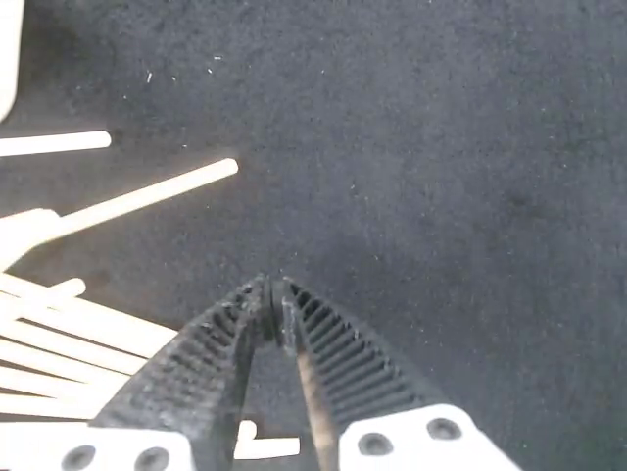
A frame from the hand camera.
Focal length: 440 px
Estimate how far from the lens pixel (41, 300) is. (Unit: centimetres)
15.3 cm
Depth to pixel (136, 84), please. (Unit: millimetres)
164 mm
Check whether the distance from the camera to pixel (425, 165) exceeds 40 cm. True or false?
false
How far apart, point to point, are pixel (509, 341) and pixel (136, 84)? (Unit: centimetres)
16.4 cm
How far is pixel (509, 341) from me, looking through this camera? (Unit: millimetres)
160 mm
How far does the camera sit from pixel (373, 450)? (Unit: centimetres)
7.8 cm
